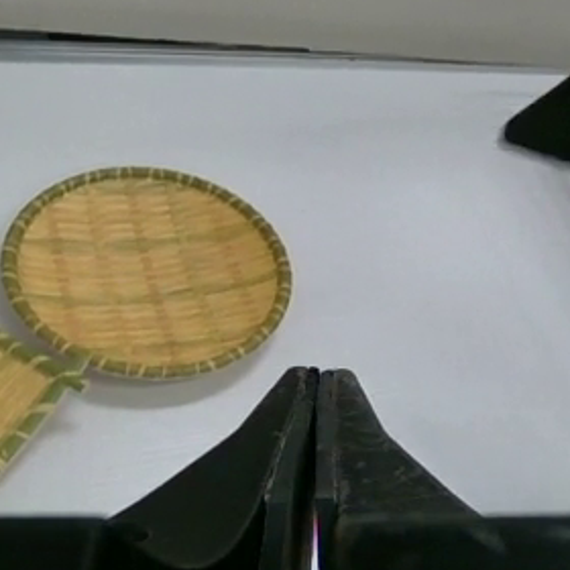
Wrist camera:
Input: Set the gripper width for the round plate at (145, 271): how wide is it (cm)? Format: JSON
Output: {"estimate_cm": 17.5}
